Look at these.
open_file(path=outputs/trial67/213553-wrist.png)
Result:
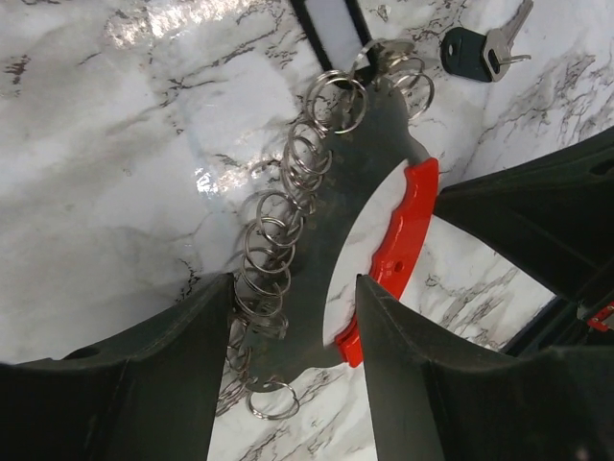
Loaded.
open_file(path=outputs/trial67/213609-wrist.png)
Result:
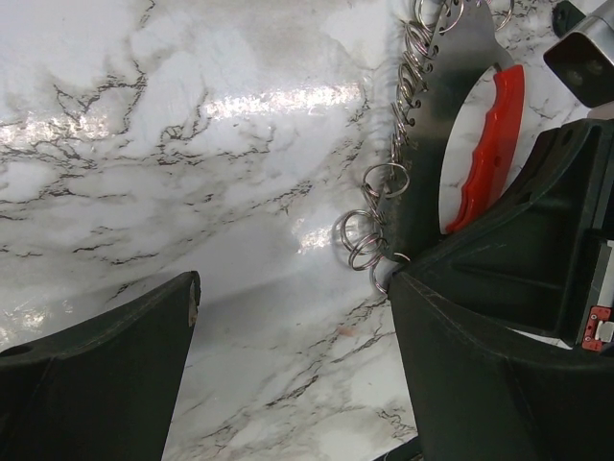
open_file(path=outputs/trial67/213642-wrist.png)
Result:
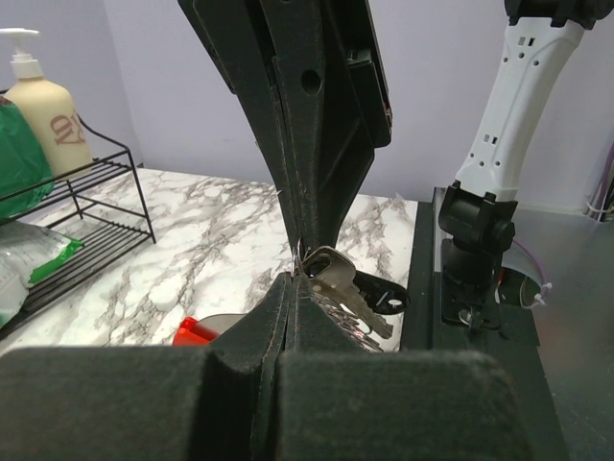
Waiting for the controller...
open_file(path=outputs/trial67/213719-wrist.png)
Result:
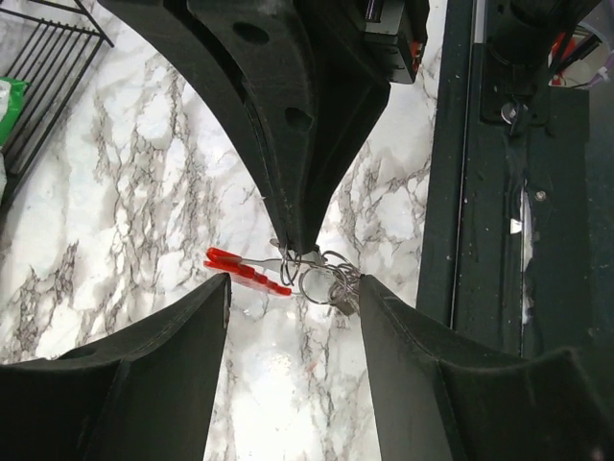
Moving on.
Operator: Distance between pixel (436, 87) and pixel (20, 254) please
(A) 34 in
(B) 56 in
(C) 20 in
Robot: (C)
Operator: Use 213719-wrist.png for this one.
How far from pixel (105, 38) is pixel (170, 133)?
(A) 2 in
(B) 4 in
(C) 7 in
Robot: (C)
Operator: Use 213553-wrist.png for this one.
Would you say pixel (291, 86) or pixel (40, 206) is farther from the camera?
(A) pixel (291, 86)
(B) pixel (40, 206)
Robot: (A)
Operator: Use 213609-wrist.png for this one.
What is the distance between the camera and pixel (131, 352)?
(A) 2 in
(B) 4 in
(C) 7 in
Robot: (B)
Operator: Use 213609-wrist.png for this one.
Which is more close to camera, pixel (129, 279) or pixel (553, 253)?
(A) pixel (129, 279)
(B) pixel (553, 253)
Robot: (A)
